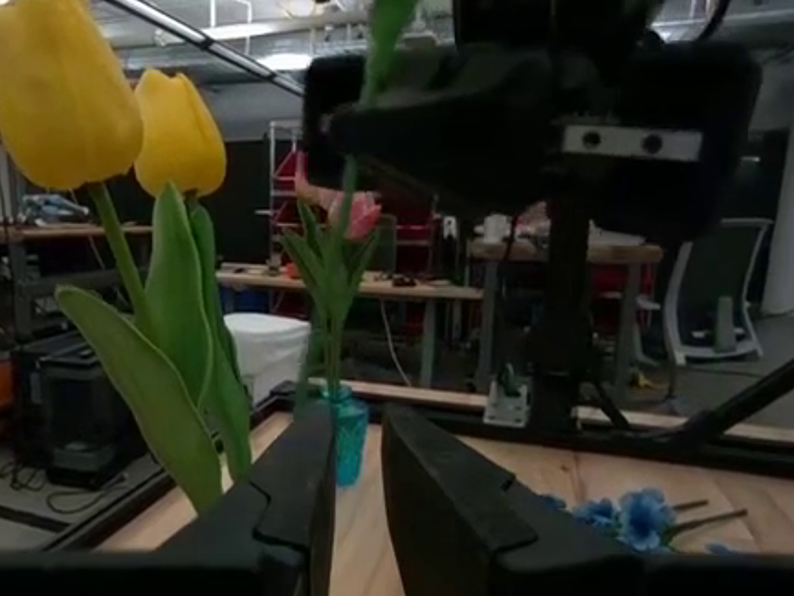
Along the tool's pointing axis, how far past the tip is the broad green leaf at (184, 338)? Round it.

~3 inches

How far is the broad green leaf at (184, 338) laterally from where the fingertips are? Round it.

2 inches left

